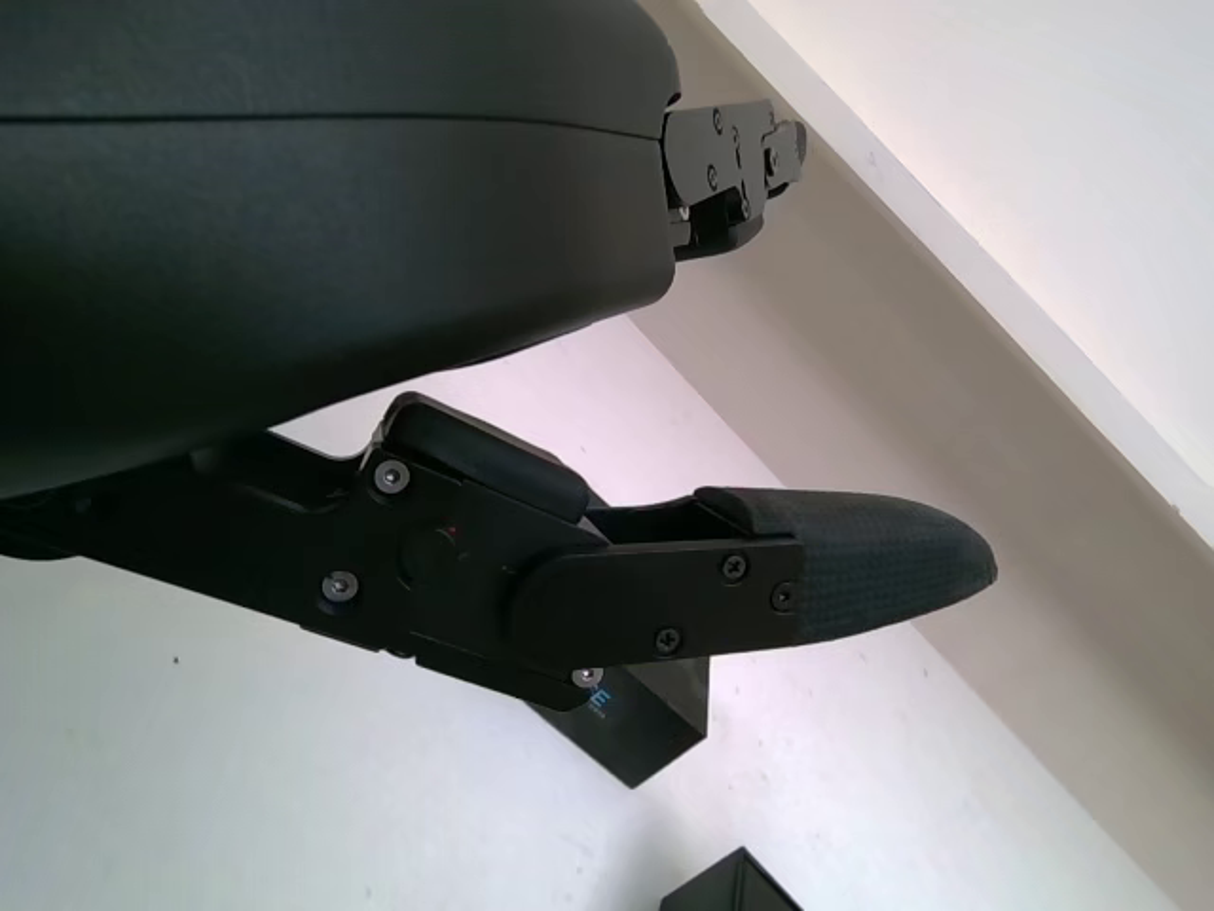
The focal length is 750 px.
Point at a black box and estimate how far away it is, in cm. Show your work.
Location: (642, 720)
Opposite edges: (580, 748), (707, 685)
Apparent size = √((707 − 580)² + (748 − 685)²) = 142 px
Actual size ≈ 4.7 cm
Depth = focal length × actual size ÷ apparent size = 750 × 4.7 ÷ 142 = 24.8 cm
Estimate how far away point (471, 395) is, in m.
0.35
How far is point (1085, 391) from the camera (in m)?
0.47
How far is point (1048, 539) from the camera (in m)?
0.55
